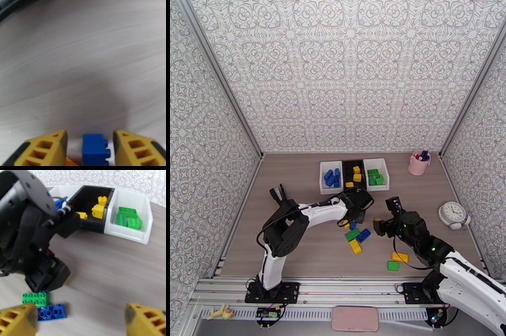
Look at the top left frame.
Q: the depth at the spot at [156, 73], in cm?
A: 9.5
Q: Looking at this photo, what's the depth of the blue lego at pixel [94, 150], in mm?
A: 77
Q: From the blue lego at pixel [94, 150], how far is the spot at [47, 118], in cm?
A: 5.4
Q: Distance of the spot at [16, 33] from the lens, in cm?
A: 9.6
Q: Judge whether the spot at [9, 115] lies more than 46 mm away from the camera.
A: yes
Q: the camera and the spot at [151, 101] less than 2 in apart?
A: no
